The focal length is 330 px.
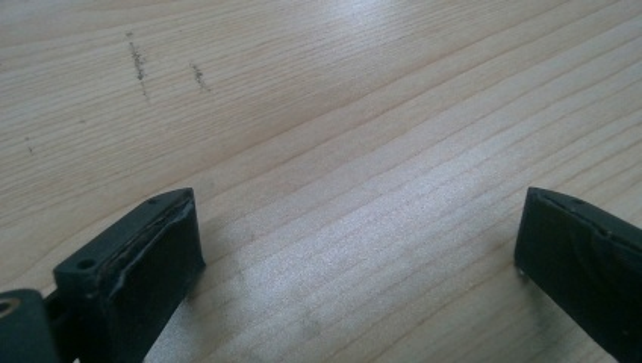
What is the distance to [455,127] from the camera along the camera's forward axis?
11.8 cm

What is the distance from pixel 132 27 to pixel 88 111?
0.046m

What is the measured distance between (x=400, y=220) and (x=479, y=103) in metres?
0.058

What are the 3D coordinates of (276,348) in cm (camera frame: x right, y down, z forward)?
(-1.2, 4.5, 8.7)

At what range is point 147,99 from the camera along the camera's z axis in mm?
126

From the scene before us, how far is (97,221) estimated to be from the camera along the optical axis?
10.4 centimetres

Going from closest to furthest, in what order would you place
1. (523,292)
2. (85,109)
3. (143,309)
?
(143,309) → (523,292) → (85,109)

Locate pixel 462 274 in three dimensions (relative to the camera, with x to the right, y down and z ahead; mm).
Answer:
(41, 27, 95)

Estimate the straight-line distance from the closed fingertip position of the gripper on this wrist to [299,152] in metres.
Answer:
0.025

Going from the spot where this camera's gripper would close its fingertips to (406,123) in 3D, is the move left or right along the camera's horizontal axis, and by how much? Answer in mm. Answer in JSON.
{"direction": "right", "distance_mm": 21}

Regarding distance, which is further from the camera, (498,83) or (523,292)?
(498,83)

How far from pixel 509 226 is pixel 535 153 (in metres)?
0.031

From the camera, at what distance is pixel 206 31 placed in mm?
142

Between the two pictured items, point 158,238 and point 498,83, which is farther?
point 498,83

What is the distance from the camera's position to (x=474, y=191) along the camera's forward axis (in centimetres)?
10.7

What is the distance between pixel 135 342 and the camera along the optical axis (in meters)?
0.063

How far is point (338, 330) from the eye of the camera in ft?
0.292

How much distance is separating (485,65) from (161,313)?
0.140 metres

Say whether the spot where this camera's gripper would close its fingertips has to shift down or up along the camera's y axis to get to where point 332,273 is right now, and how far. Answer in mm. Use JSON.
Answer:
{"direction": "down", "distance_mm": 19}

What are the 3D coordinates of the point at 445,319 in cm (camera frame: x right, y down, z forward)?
(3.4, 3.8, 9.0)

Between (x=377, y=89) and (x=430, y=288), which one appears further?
(x=377, y=89)

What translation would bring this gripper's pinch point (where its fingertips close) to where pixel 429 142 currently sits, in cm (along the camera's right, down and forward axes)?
(2.8, -2.1, 0.2)

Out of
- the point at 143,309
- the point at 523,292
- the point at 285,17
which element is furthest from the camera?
the point at 285,17

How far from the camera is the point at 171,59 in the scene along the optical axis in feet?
0.442

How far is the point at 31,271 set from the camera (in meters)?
0.097

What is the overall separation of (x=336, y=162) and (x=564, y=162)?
0.255ft

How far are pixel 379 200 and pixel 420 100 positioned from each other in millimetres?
45
